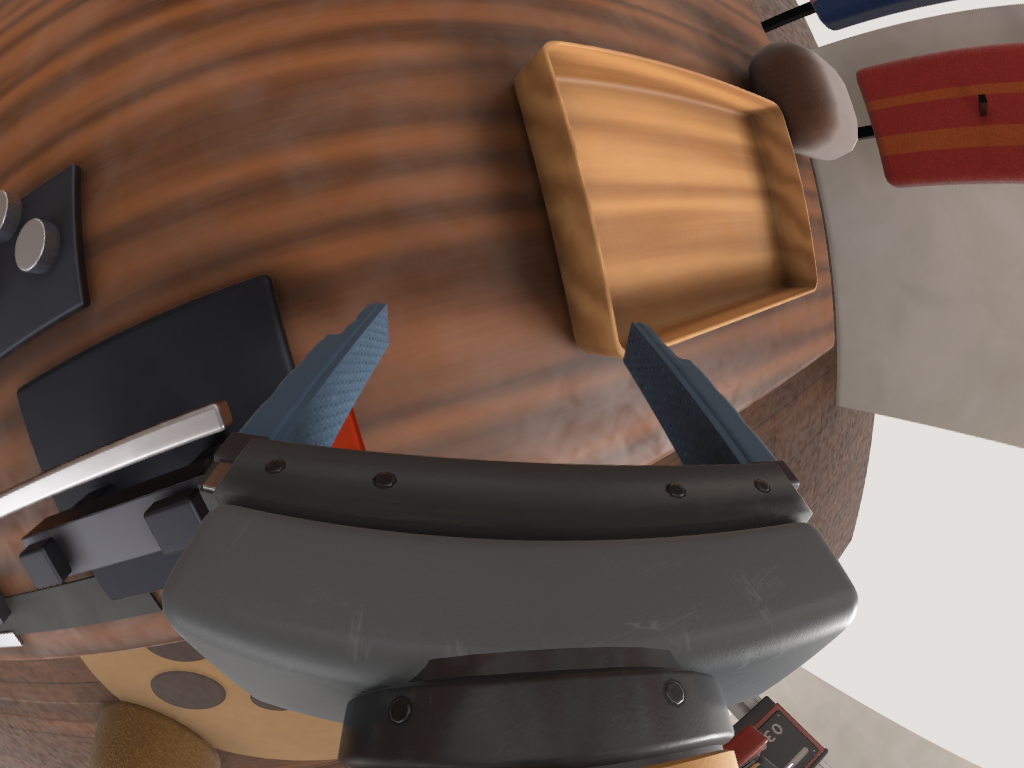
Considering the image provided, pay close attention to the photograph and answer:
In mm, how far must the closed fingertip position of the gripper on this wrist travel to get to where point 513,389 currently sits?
67

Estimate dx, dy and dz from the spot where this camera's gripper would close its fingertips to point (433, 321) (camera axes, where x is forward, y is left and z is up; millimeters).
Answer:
(31, 47, 11)

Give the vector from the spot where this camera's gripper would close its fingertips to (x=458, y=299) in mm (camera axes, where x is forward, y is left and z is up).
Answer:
(36, 32, 25)

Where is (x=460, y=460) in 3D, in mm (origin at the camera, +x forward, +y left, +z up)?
(79, 10, -16)

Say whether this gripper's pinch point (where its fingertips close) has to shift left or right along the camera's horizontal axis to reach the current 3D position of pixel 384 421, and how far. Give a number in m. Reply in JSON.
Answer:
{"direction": "left", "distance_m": 0.077}

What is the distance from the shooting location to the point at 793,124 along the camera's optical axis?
0.296m

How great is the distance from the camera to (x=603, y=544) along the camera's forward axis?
0.062 m

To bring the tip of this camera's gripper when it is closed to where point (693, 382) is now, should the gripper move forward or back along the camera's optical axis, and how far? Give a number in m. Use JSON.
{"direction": "back", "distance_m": 0.061}

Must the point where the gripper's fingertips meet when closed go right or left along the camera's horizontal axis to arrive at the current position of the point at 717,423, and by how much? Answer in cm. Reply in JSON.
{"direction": "right", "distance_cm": 7.1}

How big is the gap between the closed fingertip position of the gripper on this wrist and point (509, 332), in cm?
5.3

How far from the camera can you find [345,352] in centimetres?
14.2

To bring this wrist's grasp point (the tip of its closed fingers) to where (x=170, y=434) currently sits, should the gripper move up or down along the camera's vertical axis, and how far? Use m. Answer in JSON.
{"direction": "down", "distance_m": 0.045}

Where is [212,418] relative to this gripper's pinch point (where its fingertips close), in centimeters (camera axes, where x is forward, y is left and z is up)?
(-10.0, 9.9, -3.9)

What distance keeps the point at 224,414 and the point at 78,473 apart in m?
0.075

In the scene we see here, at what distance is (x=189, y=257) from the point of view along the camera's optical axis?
6.68 inches

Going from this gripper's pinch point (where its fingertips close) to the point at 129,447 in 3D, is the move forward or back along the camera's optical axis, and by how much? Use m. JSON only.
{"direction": "back", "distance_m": 0.114}

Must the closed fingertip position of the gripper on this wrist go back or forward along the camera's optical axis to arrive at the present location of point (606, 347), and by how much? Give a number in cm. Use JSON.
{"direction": "forward", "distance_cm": 3.8}

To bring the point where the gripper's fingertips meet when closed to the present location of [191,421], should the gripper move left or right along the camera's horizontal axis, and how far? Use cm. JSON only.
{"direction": "left", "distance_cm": 10.7}
